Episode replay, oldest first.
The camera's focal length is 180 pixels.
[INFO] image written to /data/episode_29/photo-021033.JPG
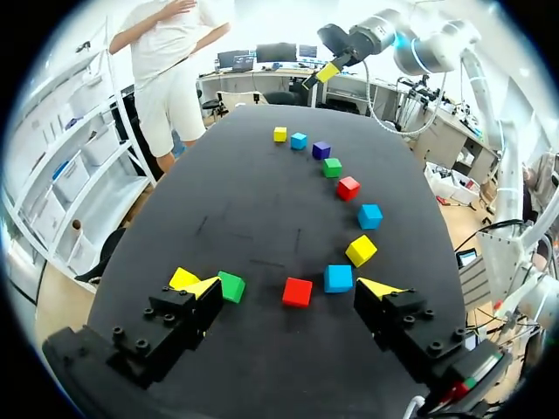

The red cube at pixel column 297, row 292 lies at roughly 20 centimetres from the camera.
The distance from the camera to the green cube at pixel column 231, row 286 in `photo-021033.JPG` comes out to 20 centimetres.
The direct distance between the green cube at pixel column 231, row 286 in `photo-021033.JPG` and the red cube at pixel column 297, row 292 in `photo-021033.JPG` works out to 8 centimetres.
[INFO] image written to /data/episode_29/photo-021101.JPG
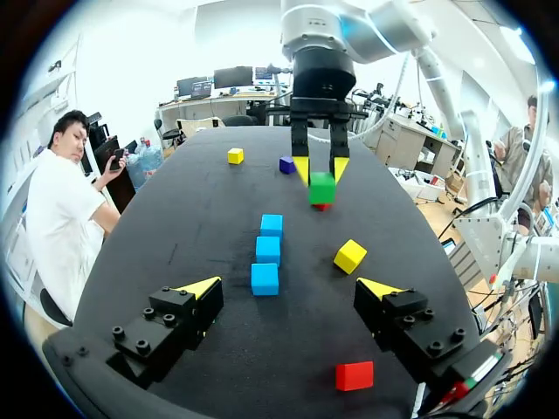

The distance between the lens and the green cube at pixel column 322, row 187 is 22 centimetres.
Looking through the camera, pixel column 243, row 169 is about 43 centimetres away.
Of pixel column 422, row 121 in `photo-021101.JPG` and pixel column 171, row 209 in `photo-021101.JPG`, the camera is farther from pixel column 422, row 121 in `photo-021101.JPG`.
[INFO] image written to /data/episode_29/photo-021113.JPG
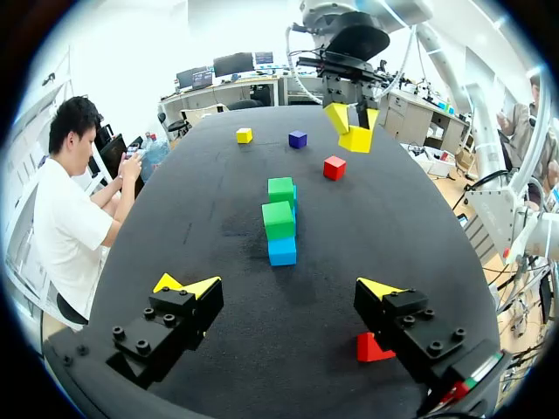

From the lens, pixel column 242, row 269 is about 22 centimetres away.
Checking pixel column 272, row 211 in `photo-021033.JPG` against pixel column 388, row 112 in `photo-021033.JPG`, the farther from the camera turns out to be pixel column 388, row 112 in `photo-021033.JPG`.
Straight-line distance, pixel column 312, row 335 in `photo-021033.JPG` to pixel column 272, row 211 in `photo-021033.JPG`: 21 centimetres.
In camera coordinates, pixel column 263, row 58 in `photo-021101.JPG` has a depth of 209 centimetres.
